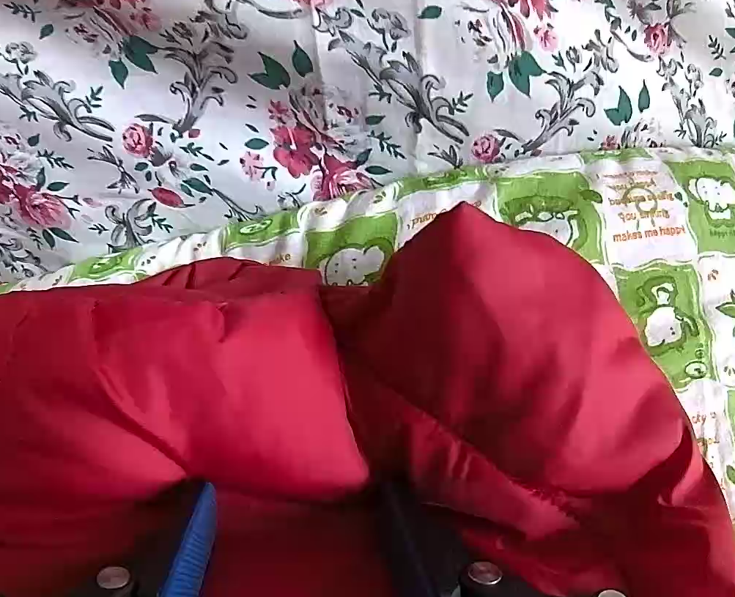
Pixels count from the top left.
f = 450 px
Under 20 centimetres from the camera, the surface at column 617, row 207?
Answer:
Yes
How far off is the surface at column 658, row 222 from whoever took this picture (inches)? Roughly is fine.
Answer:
6 inches
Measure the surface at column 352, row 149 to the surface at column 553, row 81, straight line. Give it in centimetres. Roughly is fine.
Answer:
9 centimetres
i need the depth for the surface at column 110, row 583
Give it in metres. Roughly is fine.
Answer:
0.06 metres
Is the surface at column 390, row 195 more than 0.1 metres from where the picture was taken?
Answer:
Yes
